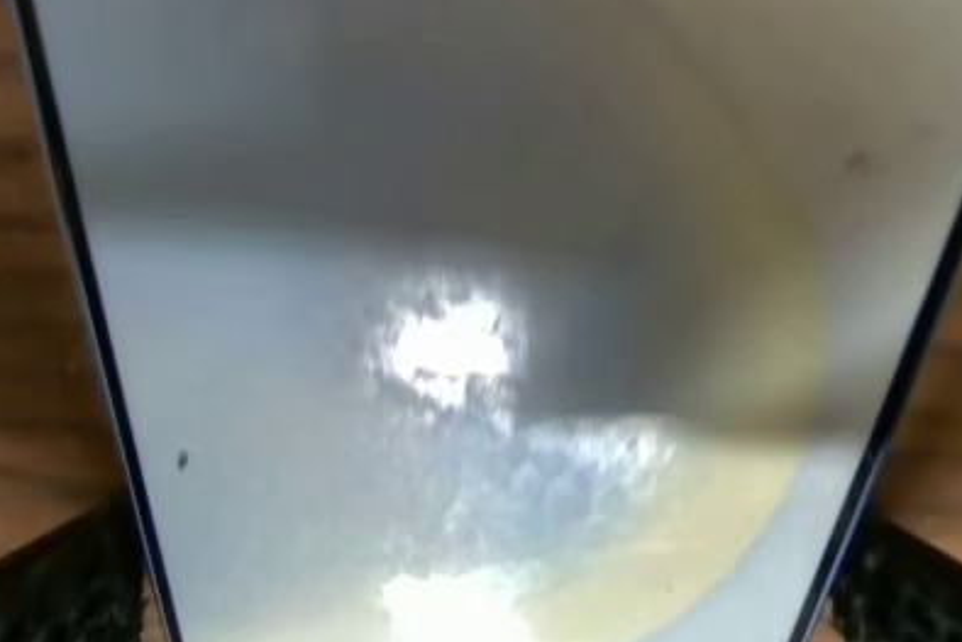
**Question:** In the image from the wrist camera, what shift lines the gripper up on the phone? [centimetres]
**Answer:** right by 0.3 centimeters and up by 5.5 centimeters

